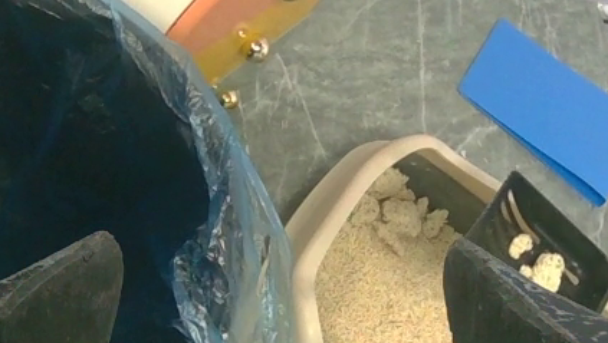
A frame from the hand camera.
Q: Estimate the distance that separates the spot at [68, 284] and the spot at [88, 144]. [millimetres] Use a full sentence.
A: The distance from the spot at [68, 284] to the spot at [88, 144] is 219 mm.
Q: how far is the spot at [59, 131] from the spot at [502, 125] in real life
[millimetres] Use a full sentence.
A: Between the spot at [502, 125] and the spot at [59, 131], the distance is 560 mm.
Q: Between the spot at [187, 155] and the spot at [318, 23], what's closest to the camera? Use a full sentence.
A: Of the spot at [187, 155] and the spot at [318, 23], the one in front from the camera's view is the spot at [187, 155].
Q: Estimate the distance from the camera to the spot at [602, 264]. [millimetres] Use a full sentence.
A: Relative to the camera, the spot at [602, 264] sits at a depth of 445 mm.
Q: Measured from the camera, is the spot at [502, 125] farther than the spot at [88, 144]?
A: yes
